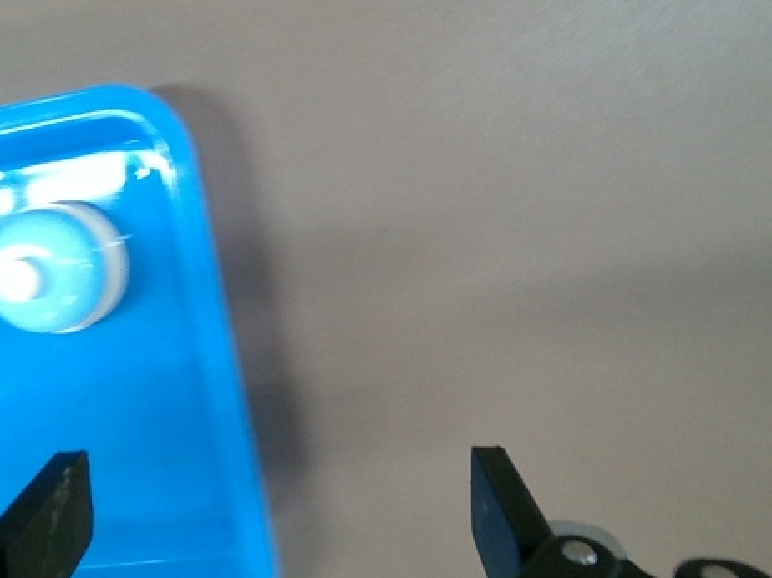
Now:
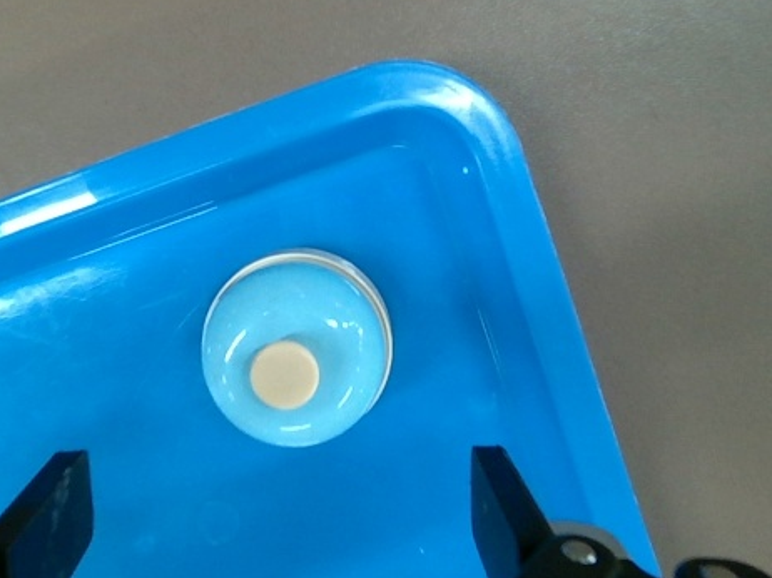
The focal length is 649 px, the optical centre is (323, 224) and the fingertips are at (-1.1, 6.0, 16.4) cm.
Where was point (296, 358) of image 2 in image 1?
[25, 271]
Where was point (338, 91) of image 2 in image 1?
[73, 99]
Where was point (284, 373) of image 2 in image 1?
[17, 280]
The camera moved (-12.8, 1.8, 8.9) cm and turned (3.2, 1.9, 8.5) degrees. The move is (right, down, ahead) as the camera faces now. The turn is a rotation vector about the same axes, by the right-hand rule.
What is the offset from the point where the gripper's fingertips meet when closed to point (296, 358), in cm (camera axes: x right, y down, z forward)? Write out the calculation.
In image 1: (25, 271)
Lens distortion: small
With the camera's turn undone = (25, 271) rotated by (-3.2, -1.9, -8.5) degrees = (9, 355)
Parallax in x = 9 - 296 = -287 px
Pixels from centre = 9 - 323 = -314 px
Depth = (focal length · move right - pixels from centre · move ahead) / parallax = (649 · (-12.8) - (-314) · 8.9) / (-287) = (-8307.2 - (-2794.6)) / (-287) = -5512.6 / (-287) = 19.2 cm
Right of the camera = (x - centre x) · depth / focal length = (296 - 323) · 19.2 / 649 = -0.8 cm
Down from the camera = (y - centre y) · depth / focal length = (358 - 224) · 19.2 / 649 = 4.0 cm
Offset = (right, down, depth) - fingertips = (-0.8, 4.0, 19.2) - (-1.1, 6.0, 16.4) = (0.3, -2.0, 2.8) cm
Would the fingertips close on that exact spot? no
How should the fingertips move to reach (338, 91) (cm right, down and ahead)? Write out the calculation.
In image 1: (73, 99)
Lens distortion: small
With the camera's turn undone = (73, 99) rotated by (-3.2, -1.9, -8.5) degrees = (37, 175)
Parallax in x = 37 - 338 = -301 px
Pixels from centre = 37 - 323 = -286 px
Depth = (focal length · move right - pixels from centre · move ahead) / parallax = (649 · (-12.8) - (-286) · 8.9) / (-301) = (-8307.2 - (-2545.4)) / (-301) = -5761.8 / (-301) = 19.1 cm
Right of the camera = (x - centre x) · depth / focal length = (338 - 323) · 19.1 / 649 = 0.4 cm
Down from the camera = (y - centre y) · depth / focal length = (91 - 224) · 19.1 / 649 = -3.9 cm
Offset = (right, down, depth) - fingertips = (0.4, -3.9, 19.1) - (-1.1, 6.0, 16.4) = (1.5, -9.9, 2.7) cm
Would the fingertips close on that exact spot? no
